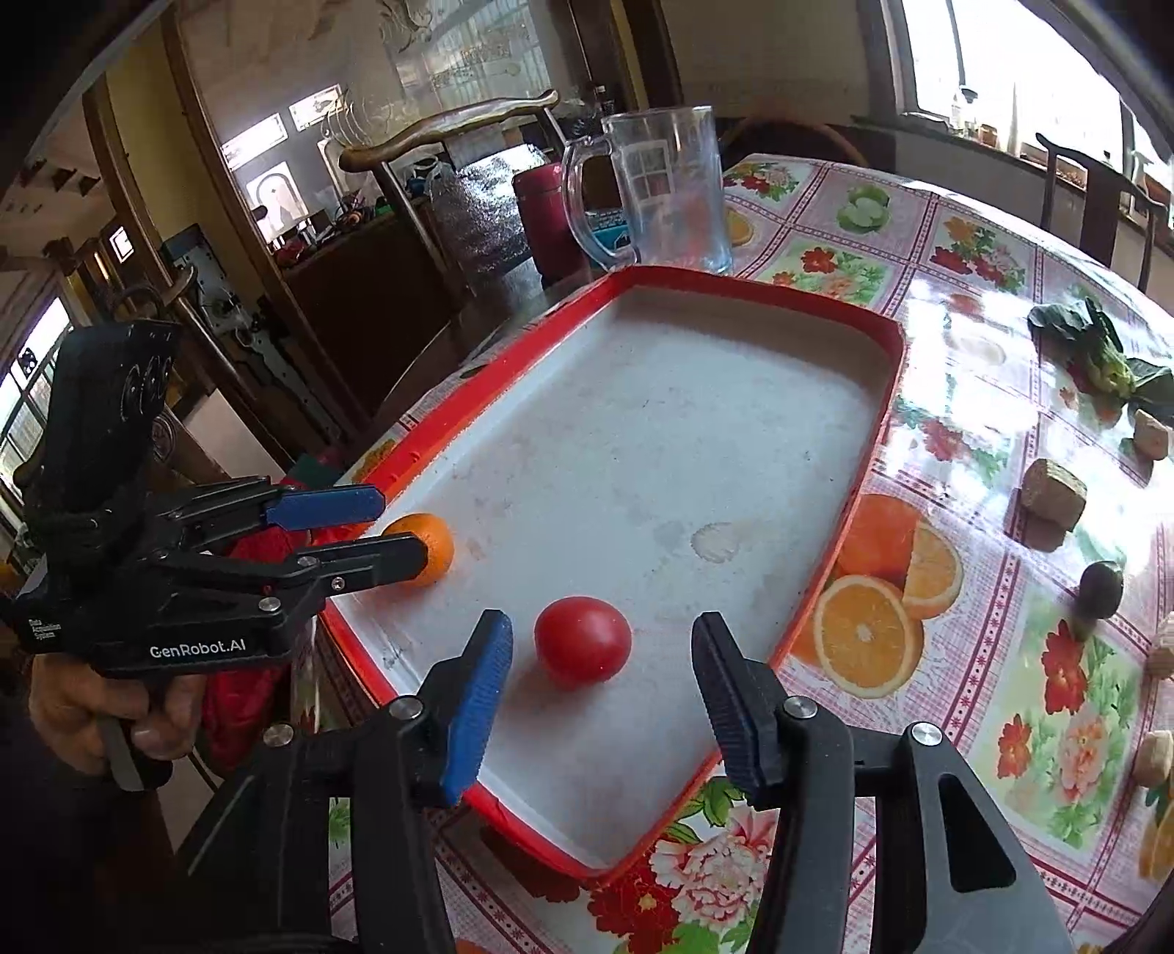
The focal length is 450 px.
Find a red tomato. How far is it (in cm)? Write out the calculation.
Position in the image: (580, 634)
Edge pixels: (535, 647), (631, 632)
Size in pixels = sqrt((631 - 535)^2 + (647 - 632)^2) = 97 px
Physical size: about 3.2 cm
Distance = focal length * physical size / size in pixels = 450 * 3.2 / 97 = 14.8 cm
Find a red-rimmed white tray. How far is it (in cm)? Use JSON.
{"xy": [666, 452], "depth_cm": 21.9}
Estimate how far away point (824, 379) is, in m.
0.225
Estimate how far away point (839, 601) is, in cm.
15.3
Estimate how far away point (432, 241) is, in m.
0.591
